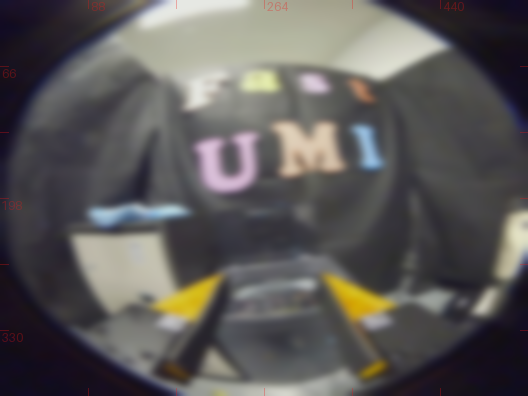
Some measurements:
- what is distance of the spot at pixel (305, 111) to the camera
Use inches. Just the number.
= 32.6
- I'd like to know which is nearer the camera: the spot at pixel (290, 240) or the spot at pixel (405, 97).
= spot at pixel (290, 240)
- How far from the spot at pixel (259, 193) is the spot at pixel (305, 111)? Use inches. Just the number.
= 21.7
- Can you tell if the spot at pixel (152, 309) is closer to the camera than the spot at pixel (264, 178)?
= yep
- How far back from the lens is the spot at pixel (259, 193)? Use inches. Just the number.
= 31.6
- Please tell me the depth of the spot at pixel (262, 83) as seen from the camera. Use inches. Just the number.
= 33.5
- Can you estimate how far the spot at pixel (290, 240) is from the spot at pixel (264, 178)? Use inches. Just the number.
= 13.8
